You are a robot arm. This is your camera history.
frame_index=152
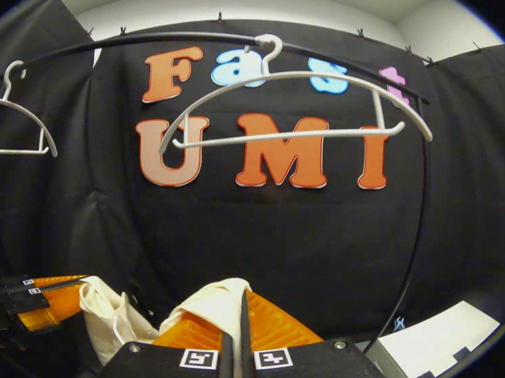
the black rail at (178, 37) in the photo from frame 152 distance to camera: 233 mm.
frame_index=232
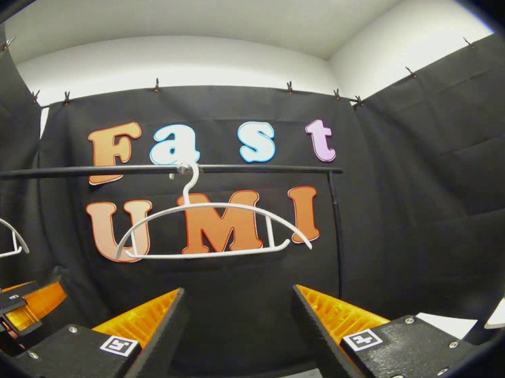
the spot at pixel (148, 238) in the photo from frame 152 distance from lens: 814 mm.
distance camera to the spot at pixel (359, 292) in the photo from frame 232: 1040 mm.
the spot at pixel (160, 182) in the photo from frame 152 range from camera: 793 mm.
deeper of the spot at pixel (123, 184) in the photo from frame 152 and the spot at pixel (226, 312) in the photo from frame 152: The spot at pixel (123, 184) in the photo from frame 152.
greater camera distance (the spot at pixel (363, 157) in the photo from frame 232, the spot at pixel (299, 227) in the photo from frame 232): The spot at pixel (363, 157) in the photo from frame 232.
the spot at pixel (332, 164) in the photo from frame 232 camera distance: 1185 mm.
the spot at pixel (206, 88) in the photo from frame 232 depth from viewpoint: 1086 mm.
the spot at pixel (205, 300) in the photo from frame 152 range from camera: 111 mm.
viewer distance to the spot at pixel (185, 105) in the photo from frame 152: 803 mm.
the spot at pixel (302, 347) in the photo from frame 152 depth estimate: 66 mm.
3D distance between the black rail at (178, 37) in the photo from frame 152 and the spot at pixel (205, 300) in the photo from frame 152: 364 mm.
